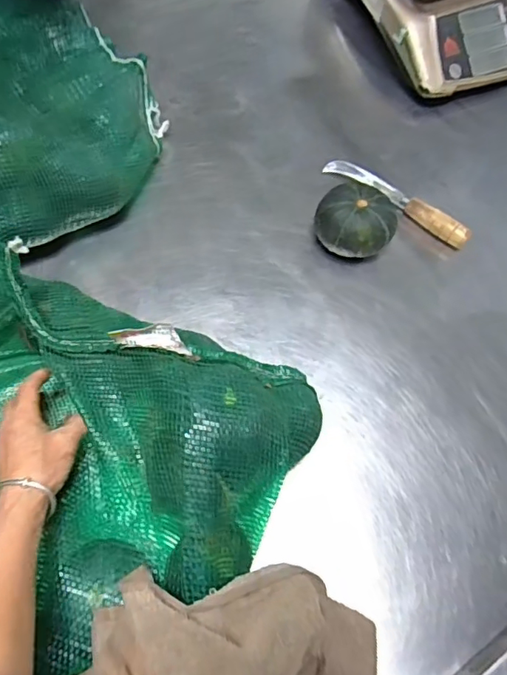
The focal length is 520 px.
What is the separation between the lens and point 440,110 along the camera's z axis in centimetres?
77.7

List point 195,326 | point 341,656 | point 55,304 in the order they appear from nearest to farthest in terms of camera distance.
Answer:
point 341,656, point 55,304, point 195,326

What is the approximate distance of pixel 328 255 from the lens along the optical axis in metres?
0.668

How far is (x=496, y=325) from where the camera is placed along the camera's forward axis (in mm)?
652

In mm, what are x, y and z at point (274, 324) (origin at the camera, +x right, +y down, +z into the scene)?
(22, -16, 625)

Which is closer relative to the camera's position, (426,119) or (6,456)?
(6,456)

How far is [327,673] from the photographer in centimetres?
45.9

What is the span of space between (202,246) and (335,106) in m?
0.305

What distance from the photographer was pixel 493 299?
669 mm

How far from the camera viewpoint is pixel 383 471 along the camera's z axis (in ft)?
1.872

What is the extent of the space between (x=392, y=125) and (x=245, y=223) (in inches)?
10.45

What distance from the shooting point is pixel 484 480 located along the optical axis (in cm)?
57.3

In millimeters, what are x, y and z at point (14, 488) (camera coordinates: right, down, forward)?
(-198, 124, 414)

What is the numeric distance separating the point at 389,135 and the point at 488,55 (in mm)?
186

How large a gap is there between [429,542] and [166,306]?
375mm

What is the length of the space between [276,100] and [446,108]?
24.3 cm

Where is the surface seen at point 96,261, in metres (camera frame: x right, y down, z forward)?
(-0.197, -0.095, 0.635)

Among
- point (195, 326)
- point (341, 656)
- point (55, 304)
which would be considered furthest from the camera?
point (195, 326)

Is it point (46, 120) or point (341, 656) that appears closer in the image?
point (341, 656)

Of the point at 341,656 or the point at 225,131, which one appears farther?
the point at 225,131

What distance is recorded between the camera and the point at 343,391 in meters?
0.599

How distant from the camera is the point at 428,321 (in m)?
0.648

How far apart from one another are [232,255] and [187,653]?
434 mm
